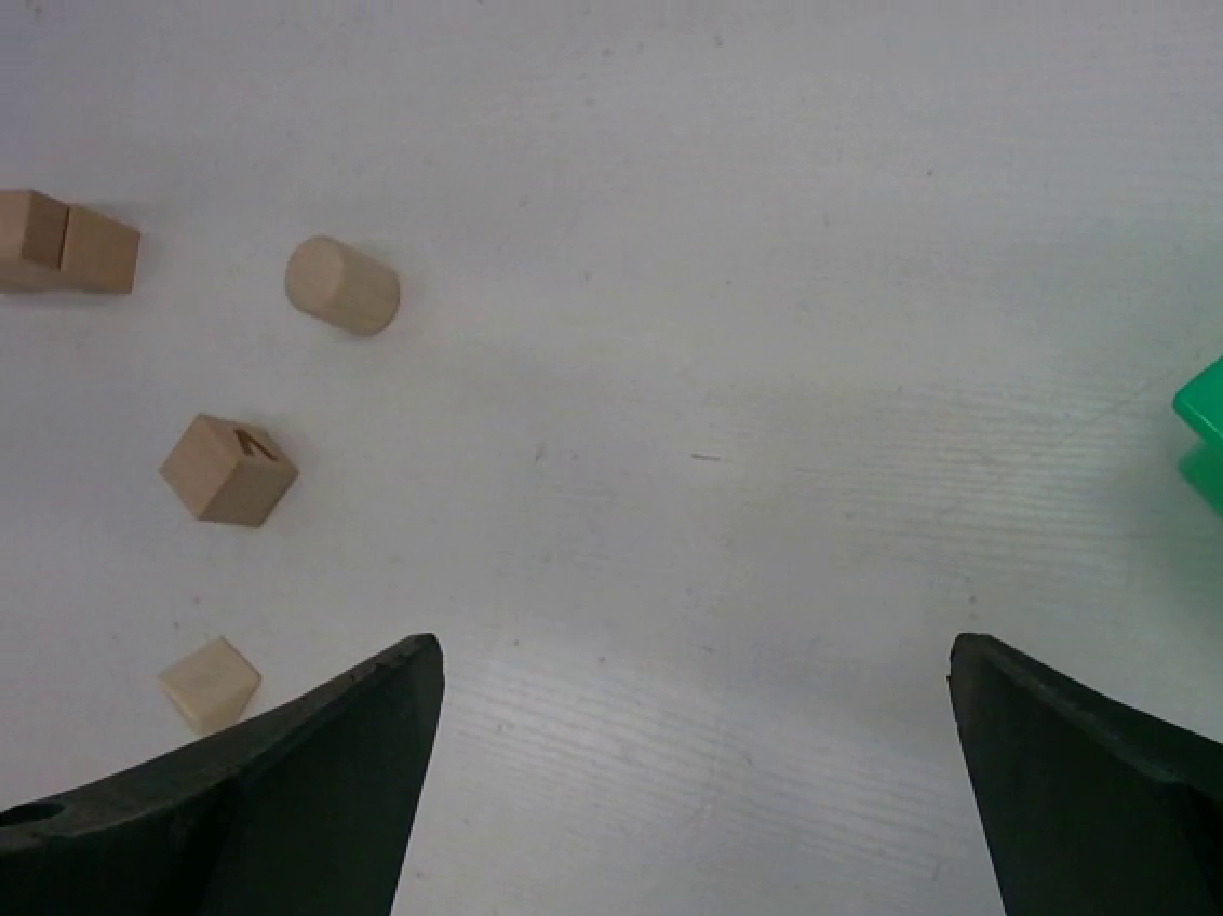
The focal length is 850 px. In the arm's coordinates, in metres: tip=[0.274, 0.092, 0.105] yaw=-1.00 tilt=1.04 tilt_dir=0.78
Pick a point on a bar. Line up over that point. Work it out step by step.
Bar: at (65, 243)
Spot straight below the gripper: (835, 634)
Gap right in the picture ~ -0.322 m
Gap up in the picture ~ 0.167 m
Picture right, in the arm's axes = (cos(yaw), sin(yaw)) = (cos(-1.00), sin(-1.00)) = (0.540, -0.841)
Picture up, in the arm's axes = (-sin(yaw), cos(yaw)) = (0.841, 0.540)
Move = gap right * picture right + gap up * picture up = -0.322 * (0.540, -0.841) + 0.167 * (0.841, 0.540) = (-0.033, 0.361) m
Target = tip + move = (0.274, 0.092) + (-0.033, 0.361) = (0.241, 0.453) m
Distance to move = sqrt((-0.033)**2 + 0.361**2) = 0.363 m
Lined up to begin with (within 0.02 m)? 0.363 >= 0.02, so no
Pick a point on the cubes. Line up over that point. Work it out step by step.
Cubes: at (208, 683)
Spot straight below the gripper: (835, 634)
Gap right in the picture ~ -0.244 m
Gap up in the picture ~ -0.018 m
Picture right, in the arm's axes = (cos(yaw), sin(yaw)) = (cos(-1.00), sin(-1.00)) = (0.540, -0.841)
Picture up, in the arm's axes = (-sin(yaw), cos(yaw)) = (0.841, 0.540)
Move = gap right * picture right + gap up * picture up = -0.244 * (0.540, -0.841) + (-0.018) * (0.841, 0.540) = (-0.147, 0.195) m
Target = tip + move = (0.274, 0.092) + (-0.147, 0.195) = (0.127, 0.287) m
Distance to move = sqrt((-0.147)**2 + 0.195**2) = 0.244 m
Lined up to begin with (within 0.02 m)? 0.244 >= 0.02, so no
